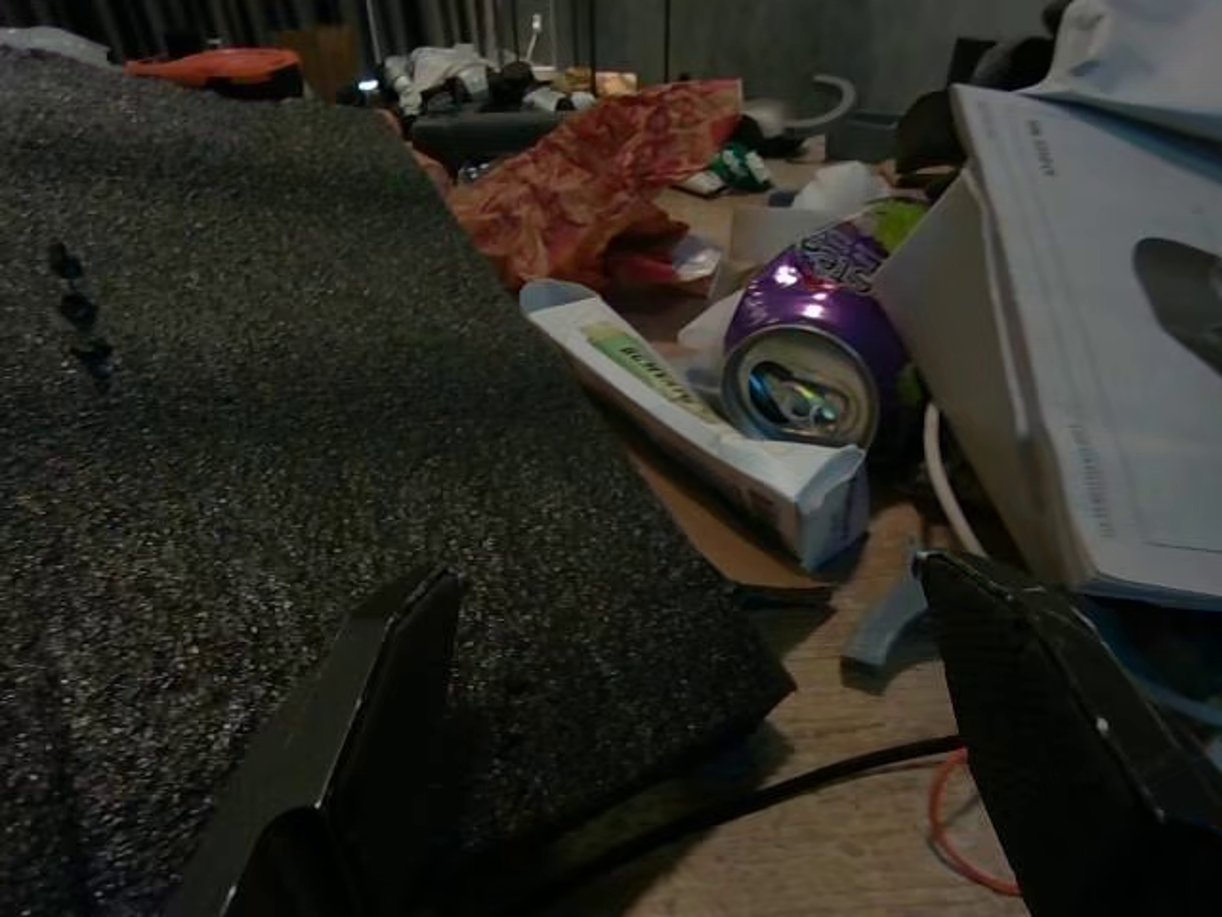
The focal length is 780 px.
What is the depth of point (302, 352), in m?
0.177
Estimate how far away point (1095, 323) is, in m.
0.162
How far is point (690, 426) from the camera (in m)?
0.217
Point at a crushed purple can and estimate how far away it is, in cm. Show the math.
Position in the image: (816, 358)
Endpoints: (738, 309), (890, 324)
Apparent size = sqrt((890 - 738)**2 + (324 - 309)**2) = 153 px
Real size ~ 4.5 cm
Depth = focal length * real size / apparent size = 780 * 4.5 / 153 = 22.9 cm
